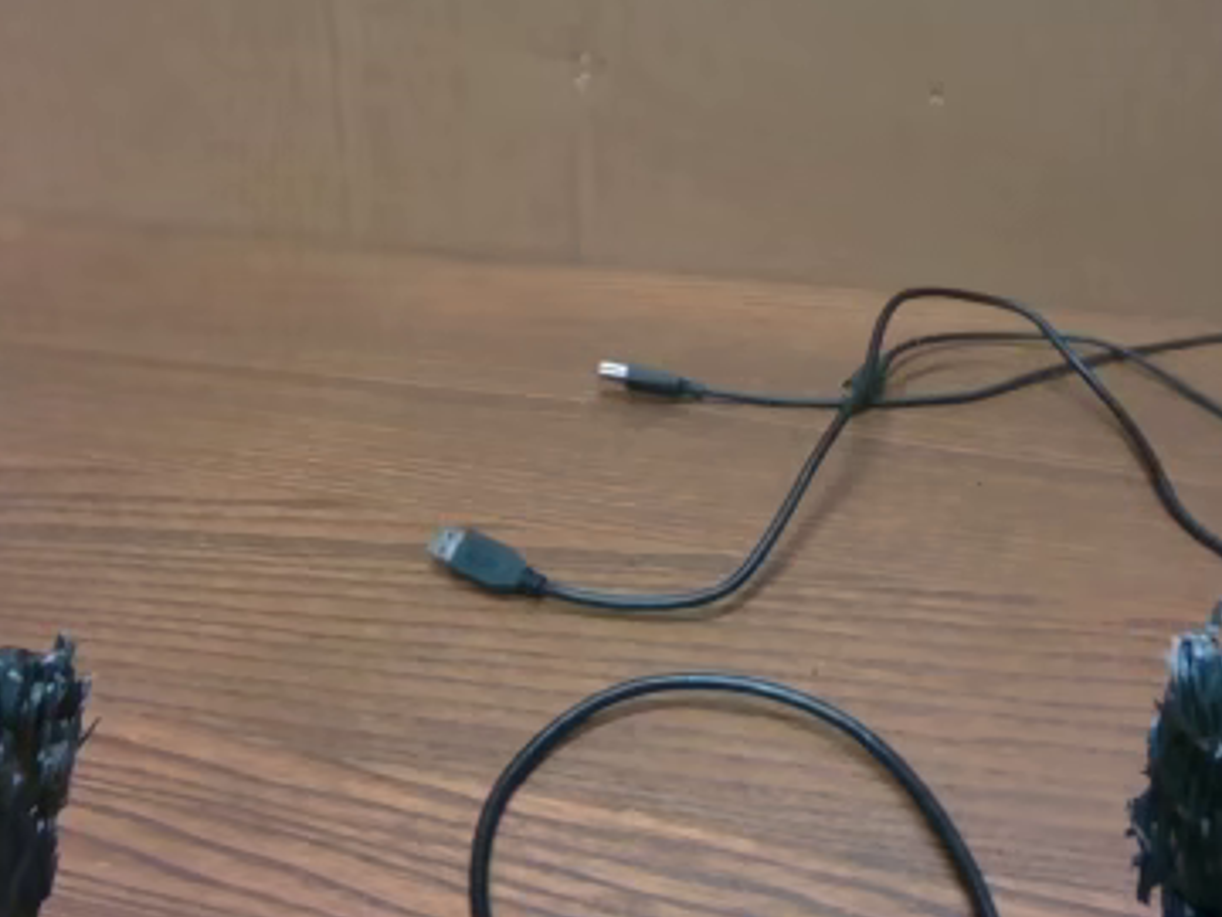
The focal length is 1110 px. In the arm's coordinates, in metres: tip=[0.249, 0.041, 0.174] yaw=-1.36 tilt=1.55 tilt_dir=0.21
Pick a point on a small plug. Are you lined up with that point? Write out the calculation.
Small plug: at (473, 551)
Spot straight below the gripper: below the picture
Offset right in the picture ~ -0.055 m
Offset up in the picture ~ 0.248 m
Picture right, in the arm's axes = (cos(yaw), sin(yaw)) = (cos(-1.36), sin(-1.36)) = (0.209, -0.978)
Picture up, in the arm's axes = (-sin(yaw), cos(yaw)) = (0.978, 0.209)
Move = offset right * picture right + offset up * picture up = -0.055 * (0.209, -0.978) + 0.248 * (0.978, 0.209) = (0.231, 0.106) m
New position = tip + move = (0.249, 0.041) + (0.231, 0.106) = (0.480, 0.147) m
Distance to move = sqrt(0.231**2 + 0.106**2) = 0.254 m
Lined up (within 0.02 m)? 0.254 >= 0.02, so no
